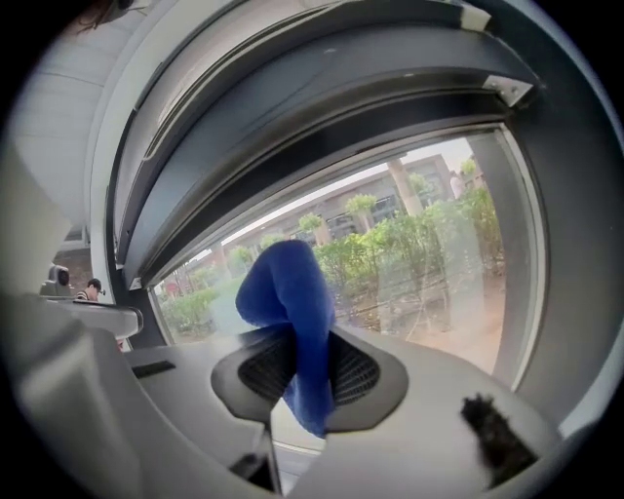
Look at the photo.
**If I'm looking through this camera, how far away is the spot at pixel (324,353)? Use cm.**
8.2 centimeters

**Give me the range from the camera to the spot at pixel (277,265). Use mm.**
99 millimeters

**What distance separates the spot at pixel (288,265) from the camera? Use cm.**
9.8 centimeters

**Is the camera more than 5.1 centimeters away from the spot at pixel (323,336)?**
yes

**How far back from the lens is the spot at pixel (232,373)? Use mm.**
43 millimeters

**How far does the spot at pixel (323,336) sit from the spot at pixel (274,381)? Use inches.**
1.6 inches

